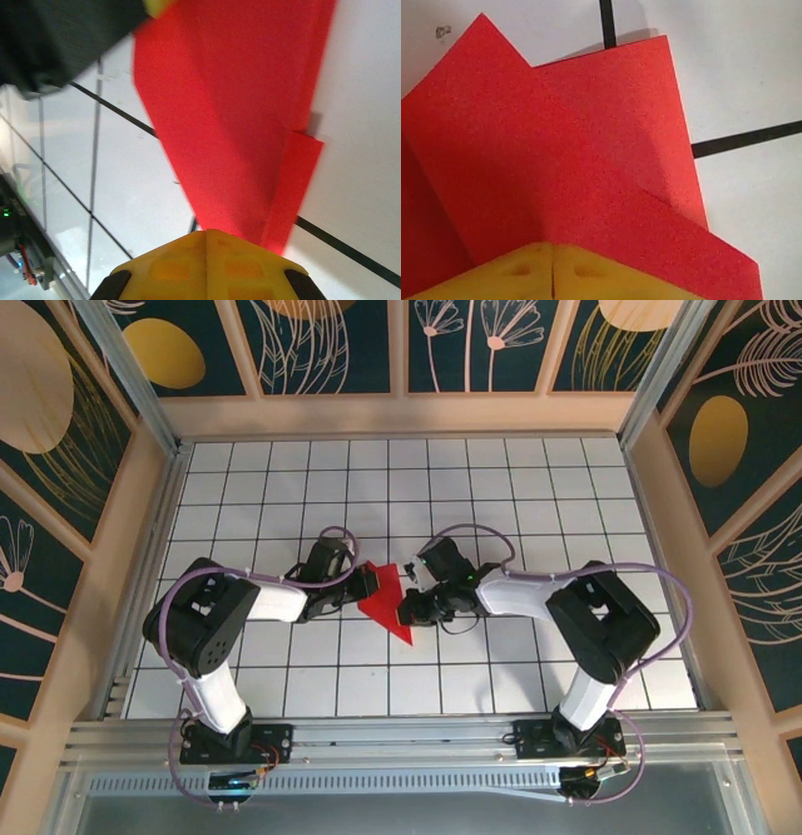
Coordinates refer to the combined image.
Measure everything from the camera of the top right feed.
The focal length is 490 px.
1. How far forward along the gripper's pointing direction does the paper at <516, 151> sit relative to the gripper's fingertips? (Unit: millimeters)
About 5mm
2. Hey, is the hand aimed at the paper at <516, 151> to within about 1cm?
No
